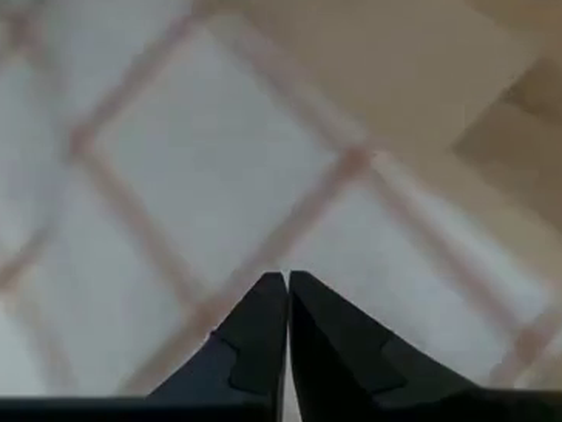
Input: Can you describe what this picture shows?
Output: A blurry close view of a pale cloth with reddish-brown crossing stripes on a tan surface, with dark gripper fingers at the bottom edge.
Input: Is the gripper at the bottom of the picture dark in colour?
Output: Yes, the gripper is black or very dark.
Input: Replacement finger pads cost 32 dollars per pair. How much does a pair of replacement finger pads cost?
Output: 32 dollars
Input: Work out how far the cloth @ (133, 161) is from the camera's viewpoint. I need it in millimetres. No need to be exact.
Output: 178 millimeters
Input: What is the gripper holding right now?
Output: Nothing that can be seen.
